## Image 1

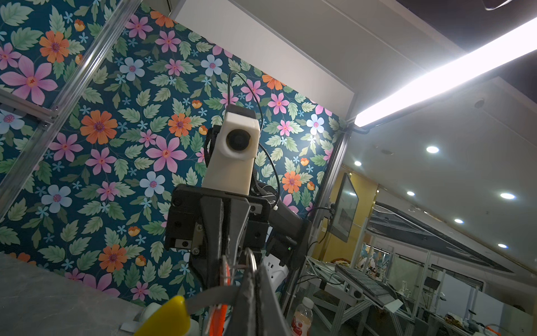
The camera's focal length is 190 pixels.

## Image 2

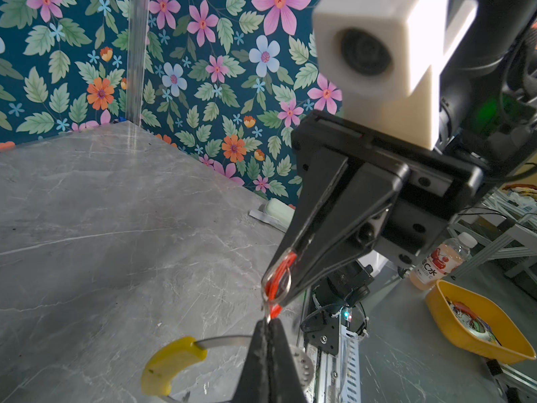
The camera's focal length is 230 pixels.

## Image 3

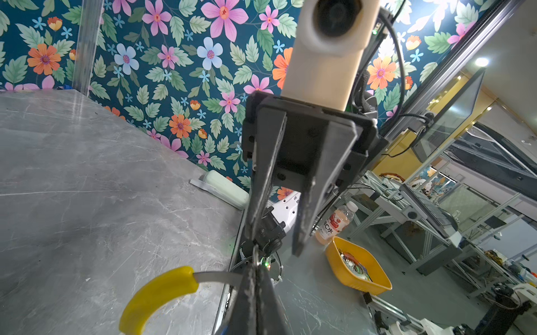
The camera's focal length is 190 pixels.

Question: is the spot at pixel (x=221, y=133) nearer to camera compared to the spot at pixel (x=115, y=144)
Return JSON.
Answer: {"result": false}

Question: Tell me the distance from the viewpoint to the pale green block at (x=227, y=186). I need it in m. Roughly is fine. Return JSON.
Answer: {"result_m": 0.65}

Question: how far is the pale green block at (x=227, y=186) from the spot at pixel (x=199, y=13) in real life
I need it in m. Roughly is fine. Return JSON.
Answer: {"result_m": 0.51}

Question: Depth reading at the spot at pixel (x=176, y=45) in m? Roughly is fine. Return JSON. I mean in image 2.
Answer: {"result_m": 0.66}

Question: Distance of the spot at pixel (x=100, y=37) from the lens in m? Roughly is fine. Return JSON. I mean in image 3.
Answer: {"result_m": 0.63}

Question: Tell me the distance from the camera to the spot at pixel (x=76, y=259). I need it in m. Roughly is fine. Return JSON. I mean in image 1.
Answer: {"result_m": 0.63}

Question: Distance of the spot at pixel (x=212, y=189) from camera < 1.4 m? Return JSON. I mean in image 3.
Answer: {"result": true}

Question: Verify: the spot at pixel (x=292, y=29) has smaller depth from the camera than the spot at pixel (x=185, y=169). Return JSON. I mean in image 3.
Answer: {"result": true}

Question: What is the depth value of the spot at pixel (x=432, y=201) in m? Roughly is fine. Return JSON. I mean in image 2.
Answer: {"result_m": 0.12}

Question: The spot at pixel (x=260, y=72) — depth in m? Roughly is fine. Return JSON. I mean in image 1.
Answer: {"result_m": 0.80}

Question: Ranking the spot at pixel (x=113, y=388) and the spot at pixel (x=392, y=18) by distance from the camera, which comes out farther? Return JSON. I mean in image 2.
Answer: {"result": "spot at pixel (x=113, y=388)"}

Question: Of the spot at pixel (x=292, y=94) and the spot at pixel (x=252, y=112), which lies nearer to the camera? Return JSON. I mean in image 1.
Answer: {"result": "spot at pixel (x=252, y=112)"}

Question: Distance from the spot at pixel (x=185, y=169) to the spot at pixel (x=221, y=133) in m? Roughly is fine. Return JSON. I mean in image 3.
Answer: {"result_m": 0.19}

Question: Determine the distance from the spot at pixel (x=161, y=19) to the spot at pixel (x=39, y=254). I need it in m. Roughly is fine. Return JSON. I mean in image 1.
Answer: {"result_m": 0.90}

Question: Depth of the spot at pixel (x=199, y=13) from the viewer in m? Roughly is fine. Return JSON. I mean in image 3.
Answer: {"result_m": 0.58}

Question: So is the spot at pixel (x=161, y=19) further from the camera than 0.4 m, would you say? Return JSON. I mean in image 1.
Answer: {"result": true}

